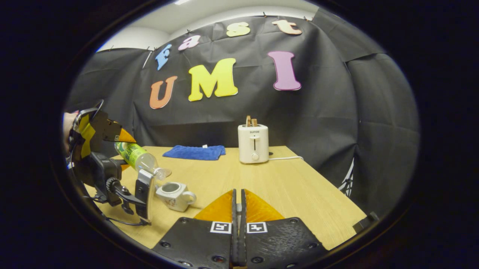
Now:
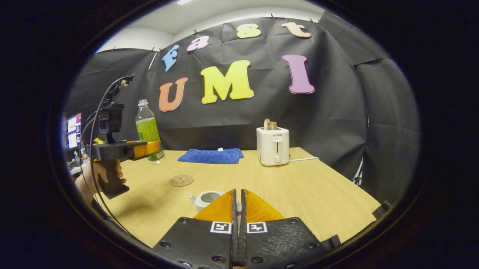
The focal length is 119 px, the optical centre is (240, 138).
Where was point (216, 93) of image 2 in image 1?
[202, 90]
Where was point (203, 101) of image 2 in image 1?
[190, 98]
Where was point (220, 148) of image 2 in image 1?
[204, 145]
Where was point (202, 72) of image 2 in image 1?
[190, 71]
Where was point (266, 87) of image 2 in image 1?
[250, 84]
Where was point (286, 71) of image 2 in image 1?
[272, 68]
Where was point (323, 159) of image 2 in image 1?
[308, 159]
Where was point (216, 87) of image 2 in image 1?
[202, 85]
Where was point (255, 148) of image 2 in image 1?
[237, 145]
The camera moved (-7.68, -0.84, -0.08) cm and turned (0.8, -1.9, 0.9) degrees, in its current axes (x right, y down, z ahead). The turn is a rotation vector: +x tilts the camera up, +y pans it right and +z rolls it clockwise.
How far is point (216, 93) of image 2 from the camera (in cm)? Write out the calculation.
Match in image 1: (202, 90)
Lens distortion: too large to triangulate
Depth by eye ≈ 71.5 cm
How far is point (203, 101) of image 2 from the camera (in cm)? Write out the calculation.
Match in image 1: (190, 98)
Lens distortion: too large to triangulate
Depth by eye ≈ 74.1 cm
